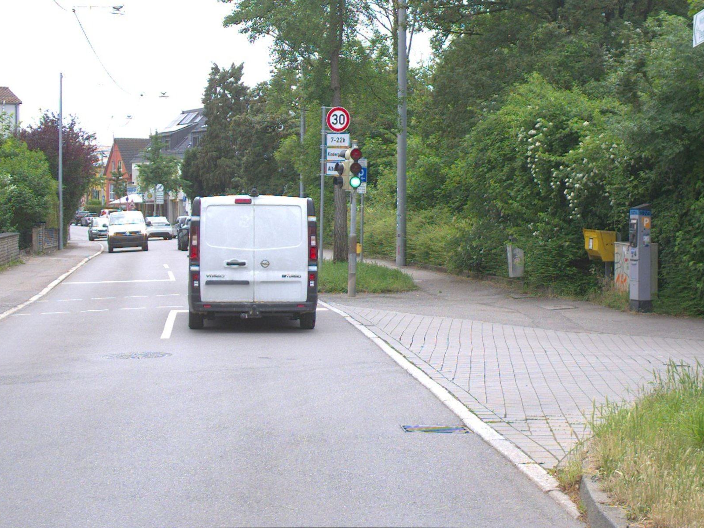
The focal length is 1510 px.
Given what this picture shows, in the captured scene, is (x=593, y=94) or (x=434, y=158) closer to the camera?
(x=593, y=94)

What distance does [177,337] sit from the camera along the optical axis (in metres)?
20.7

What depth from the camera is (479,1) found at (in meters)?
37.8

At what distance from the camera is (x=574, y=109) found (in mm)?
29411

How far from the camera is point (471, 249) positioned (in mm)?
36137

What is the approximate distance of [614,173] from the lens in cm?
2826

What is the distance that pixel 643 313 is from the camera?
2623 centimetres

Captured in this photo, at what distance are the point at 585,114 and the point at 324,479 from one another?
68.5 ft

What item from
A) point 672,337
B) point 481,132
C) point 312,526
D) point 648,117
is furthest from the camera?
point 481,132

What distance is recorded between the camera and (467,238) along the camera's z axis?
36.0 meters

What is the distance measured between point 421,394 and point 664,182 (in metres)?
14.2

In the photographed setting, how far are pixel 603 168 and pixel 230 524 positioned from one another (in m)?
21.4

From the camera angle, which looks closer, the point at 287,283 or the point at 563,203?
the point at 287,283

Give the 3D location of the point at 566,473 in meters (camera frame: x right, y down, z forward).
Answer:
(1.35, 1.31, 9.55)

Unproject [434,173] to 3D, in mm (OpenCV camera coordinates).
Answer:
(2575, -2829, 47221)

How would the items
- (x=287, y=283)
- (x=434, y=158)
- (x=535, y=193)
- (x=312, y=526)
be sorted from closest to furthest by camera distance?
(x=312, y=526), (x=287, y=283), (x=535, y=193), (x=434, y=158)

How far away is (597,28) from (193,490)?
29.3 metres

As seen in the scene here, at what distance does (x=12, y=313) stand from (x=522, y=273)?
41.1 feet

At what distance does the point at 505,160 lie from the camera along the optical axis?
108 feet

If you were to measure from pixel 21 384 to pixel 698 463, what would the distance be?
871 cm

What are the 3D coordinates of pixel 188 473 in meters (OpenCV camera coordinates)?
(-1.04, 1.32, 9.56)

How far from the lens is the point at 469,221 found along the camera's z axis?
142 ft

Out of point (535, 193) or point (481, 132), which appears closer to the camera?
point (535, 193)
